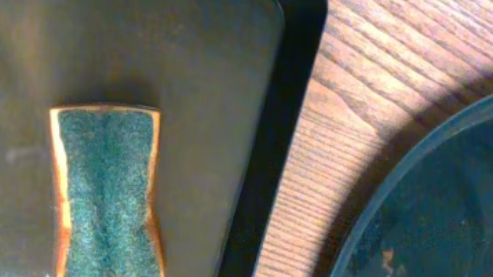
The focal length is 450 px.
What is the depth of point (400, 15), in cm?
27.1
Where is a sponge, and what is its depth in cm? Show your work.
Position in the image: (108, 199)
Endpoints: (56, 199), (154, 198)
Apparent size = √((154 − 56)² + (199 − 198)²) = 98 px
True size ≈ 5.0 cm
Depth = focal length × true size ÷ apparent size = 450 × 5.0 ÷ 98 = 23.0 cm
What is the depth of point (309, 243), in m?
0.27
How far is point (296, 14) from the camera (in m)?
0.24
